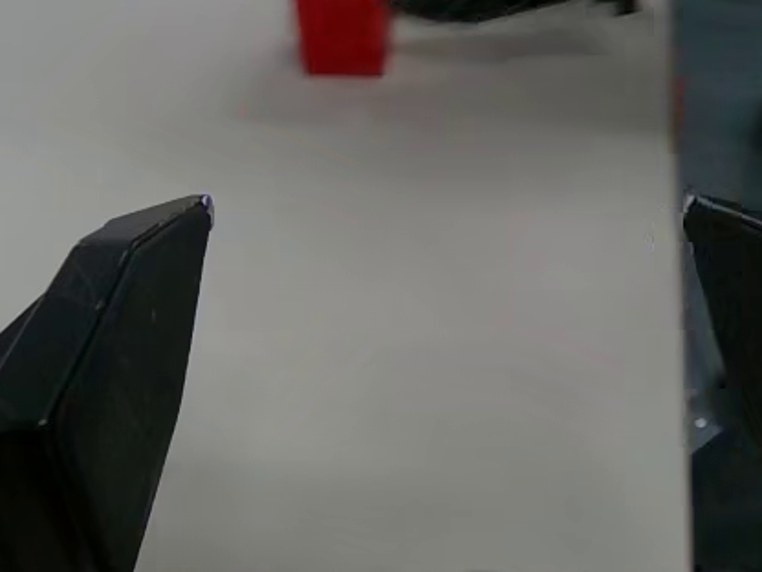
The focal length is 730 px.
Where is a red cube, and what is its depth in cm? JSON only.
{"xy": [339, 10], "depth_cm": 25.2}
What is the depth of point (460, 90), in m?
0.26
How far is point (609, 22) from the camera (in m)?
0.28
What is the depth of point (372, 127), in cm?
24.8
